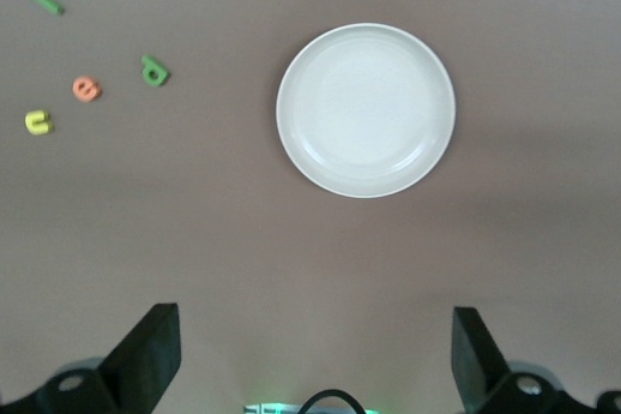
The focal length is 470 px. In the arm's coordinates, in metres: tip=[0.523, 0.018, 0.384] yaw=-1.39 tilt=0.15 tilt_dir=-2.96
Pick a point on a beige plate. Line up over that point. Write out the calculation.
Beige plate: at (365, 109)
Where the gripper would land: (337, 112)
Offset right in the picture ≈ 0.032 m
Offset up in the picture ≈ 0.002 m
Picture right, in the arm's axes = (cos(yaw), sin(yaw)) = (cos(-1.39), sin(-1.39)) = (0.180, -0.984)
Picture up, in the arm's axes = (-sin(yaw), cos(yaw)) = (0.984, 0.180)
Move = offset right · picture right + offset up · picture up = 0.032 · (0.180, -0.984) + 0.002 · (0.984, 0.180) = (0.008, -0.031) m
Target = tip + move = (0.523, 0.018) + (0.008, -0.031) = (0.531, -0.013) m
Distance to move = √(0.008² + (-0.031)²) = 0.032 m
Already lined up (within 0.02 m)? 0.032 ≥ 0.02, so no
